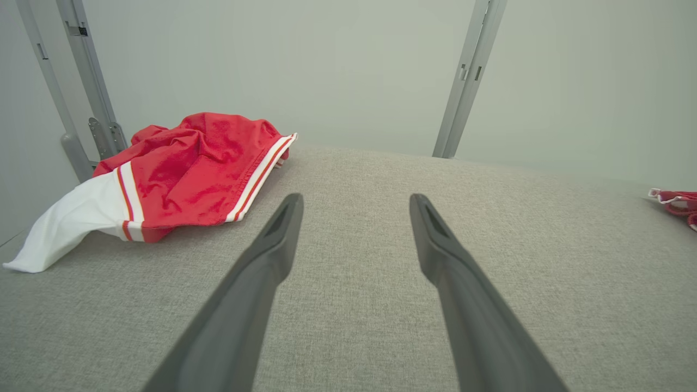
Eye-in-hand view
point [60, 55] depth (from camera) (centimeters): 58.3
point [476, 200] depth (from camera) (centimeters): 34.8
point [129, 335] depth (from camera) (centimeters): 17.1
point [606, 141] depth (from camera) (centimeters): 65.2
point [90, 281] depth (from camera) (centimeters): 19.9
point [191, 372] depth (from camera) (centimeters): 5.2
